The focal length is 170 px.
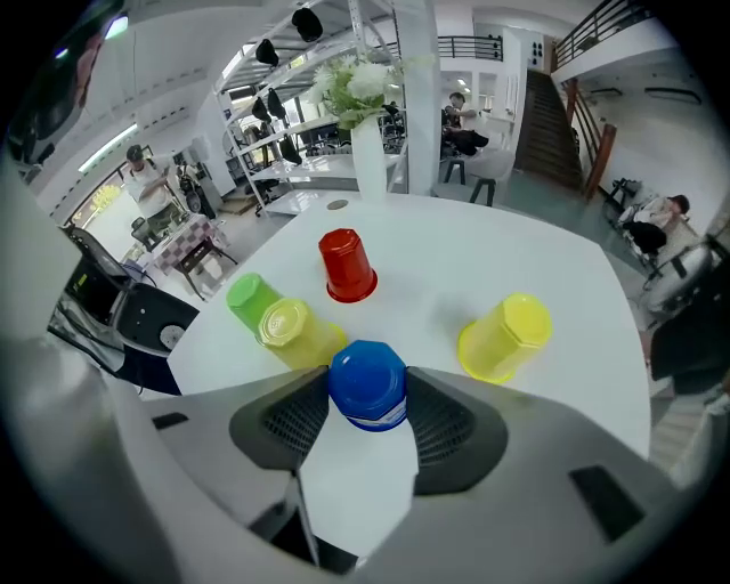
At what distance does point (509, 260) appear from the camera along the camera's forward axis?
0.786 feet

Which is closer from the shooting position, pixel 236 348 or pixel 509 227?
pixel 236 348

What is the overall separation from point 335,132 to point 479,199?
12.137ft

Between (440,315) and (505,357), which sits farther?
(440,315)

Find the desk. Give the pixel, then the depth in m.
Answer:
(456, 264), 0.250 m

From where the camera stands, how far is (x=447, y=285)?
8.94 inches

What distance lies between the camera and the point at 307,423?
0.083 metres

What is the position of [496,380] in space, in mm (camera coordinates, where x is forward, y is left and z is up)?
(138, -130, -95)

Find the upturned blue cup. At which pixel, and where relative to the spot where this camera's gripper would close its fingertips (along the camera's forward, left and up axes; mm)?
(368,375), offset (-7, -7, -2)

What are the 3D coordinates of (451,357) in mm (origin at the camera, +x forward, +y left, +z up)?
(168, -89, -77)

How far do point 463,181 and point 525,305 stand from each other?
5.311 ft

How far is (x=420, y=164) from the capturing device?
1.248 meters

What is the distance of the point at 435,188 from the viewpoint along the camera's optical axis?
1.218 metres

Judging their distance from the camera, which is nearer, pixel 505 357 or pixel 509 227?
pixel 505 357

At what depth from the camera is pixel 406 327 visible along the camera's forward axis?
0.198 m

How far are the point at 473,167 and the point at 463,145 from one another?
1683 mm

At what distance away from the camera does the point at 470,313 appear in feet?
0.645

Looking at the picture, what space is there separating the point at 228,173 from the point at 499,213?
5950mm

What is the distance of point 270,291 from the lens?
0.179 metres
